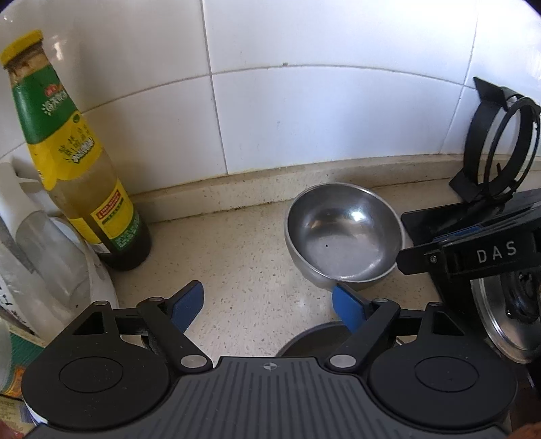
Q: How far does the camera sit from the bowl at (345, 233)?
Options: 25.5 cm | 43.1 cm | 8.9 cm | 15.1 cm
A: 25.5 cm
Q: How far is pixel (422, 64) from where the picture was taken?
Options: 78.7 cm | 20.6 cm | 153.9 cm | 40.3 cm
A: 20.6 cm
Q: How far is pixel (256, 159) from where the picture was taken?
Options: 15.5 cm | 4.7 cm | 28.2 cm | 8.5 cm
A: 28.2 cm
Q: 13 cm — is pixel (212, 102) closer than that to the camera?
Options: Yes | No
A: No
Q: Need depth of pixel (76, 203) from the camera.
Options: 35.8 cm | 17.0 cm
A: 17.0 cm
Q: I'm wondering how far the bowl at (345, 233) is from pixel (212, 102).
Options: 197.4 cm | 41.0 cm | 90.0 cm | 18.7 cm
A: 18.7 cm
